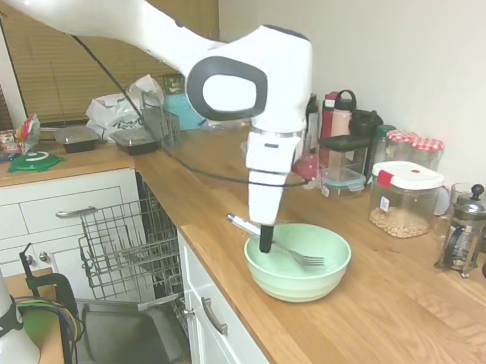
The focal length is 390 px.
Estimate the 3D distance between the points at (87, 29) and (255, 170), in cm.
28.3
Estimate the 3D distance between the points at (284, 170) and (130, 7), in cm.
30.9
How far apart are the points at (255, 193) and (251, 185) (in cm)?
1.3
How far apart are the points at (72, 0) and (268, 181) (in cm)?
32.4
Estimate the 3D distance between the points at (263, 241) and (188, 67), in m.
0.315
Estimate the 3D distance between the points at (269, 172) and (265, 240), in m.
0.171
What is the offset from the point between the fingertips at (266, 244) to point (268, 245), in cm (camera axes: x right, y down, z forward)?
0.3, 0.2, -1.0
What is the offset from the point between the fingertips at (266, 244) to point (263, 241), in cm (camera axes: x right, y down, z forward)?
-0.6, -0.6, -1.4
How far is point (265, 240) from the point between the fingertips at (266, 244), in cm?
1.8
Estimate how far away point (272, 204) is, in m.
0.566
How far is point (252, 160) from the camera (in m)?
0.552
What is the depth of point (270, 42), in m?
0.516
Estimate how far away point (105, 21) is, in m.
0.510
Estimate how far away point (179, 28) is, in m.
0.593
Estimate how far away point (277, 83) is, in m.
0.534
